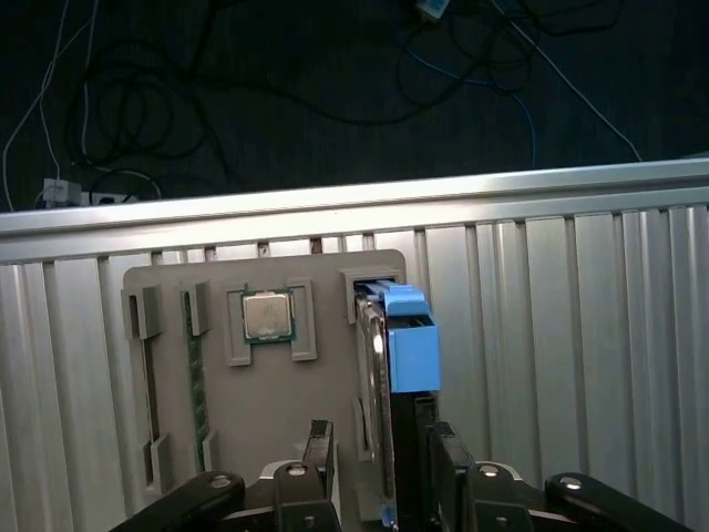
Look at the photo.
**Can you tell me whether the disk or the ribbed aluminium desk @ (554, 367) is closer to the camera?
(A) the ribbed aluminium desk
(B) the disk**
B

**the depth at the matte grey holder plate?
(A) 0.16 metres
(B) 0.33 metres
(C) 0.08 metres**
B

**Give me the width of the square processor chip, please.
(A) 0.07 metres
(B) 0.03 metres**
B

